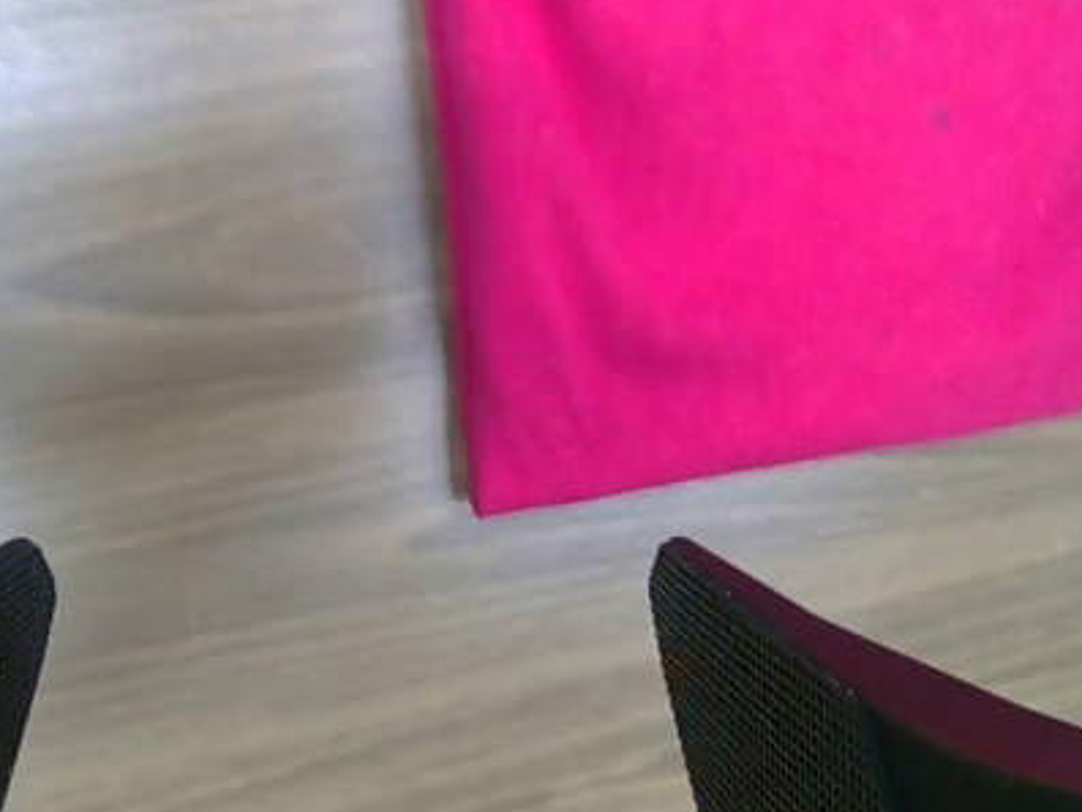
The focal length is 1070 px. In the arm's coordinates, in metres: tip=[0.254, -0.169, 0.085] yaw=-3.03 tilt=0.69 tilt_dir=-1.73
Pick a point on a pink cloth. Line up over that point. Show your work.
Pink cloth: pixel (846, 69)
Spot straight below the gripper: (282, 430)
Gap right in the image ≈ 0.123 m
Gap up in the image ≈ 0.074 m
Image right, in the arm's axes = (cos(yaw), sin(yaw)) = (cos(-3.03), sin(-3.03)) = (-0.994, -0.111)
Image up, in the arm's axes = (-sin(yaw), cos(yaw)) = (0.111, -0.994)
Move = gap right · image right + gap up · image up = 0.123 · (-0.994, -0.111) + 0.074 · (0.111, -0.994) = (-0.114, -0.087) m
New position = tip + move = (0.254, -0.169) + (-0.114, -0.087) = (0.140, -0.256) m
Length of the move = √((-0.114)² + (-0.087)²) = 0.143 m
Lined up to begin with (within 0.02 m)? 0.143 ≥ 0.02, so no
